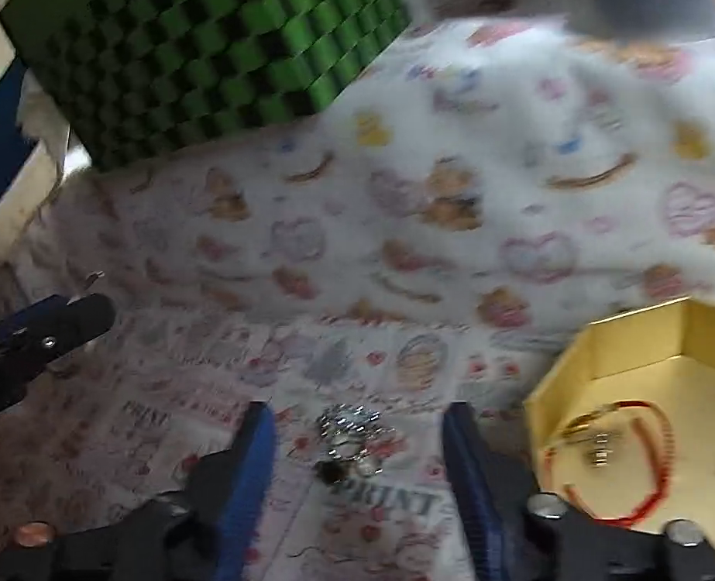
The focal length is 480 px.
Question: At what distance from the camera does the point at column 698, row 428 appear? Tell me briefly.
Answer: The camera is separated from the point at column 698, row 428 by 0.160 meters.

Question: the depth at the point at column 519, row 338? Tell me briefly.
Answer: From the lens, the point at column 519, row 338 is about 0.238 meters away.

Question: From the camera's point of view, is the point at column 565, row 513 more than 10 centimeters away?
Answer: no

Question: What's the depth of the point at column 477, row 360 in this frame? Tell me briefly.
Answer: The point at column 477, row 360 lies at roughly 0.238 meters from the camera.

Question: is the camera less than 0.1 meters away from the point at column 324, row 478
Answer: no

